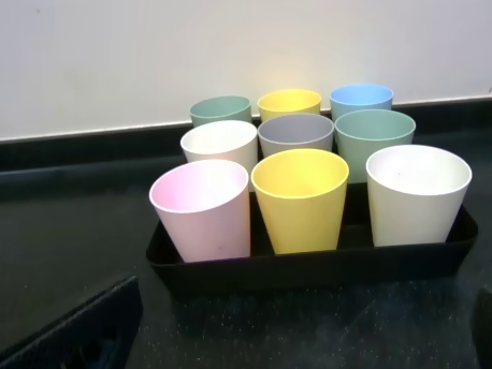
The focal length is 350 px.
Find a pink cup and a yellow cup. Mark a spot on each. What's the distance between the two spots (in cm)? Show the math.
Pink cup: pixel (202, 210), depth ≈ 23.9 cm
Yellow cup: pixel (300, 198), depth ≈ 23.6 cm
Gap across the image ≈ 6.7 cm
Depth gap = 23.9 - 23.6 = 0.3 cm
Straight-line distance = sqrt(gap across the image^2 + depth gap^2) = sqrt(6.7^2 + 0.3^2) = 6.7 cm
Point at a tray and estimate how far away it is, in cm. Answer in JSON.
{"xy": [312, 267], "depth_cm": 26.6}
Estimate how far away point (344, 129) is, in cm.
35.6
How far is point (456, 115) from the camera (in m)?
0.472
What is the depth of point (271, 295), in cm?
28.2
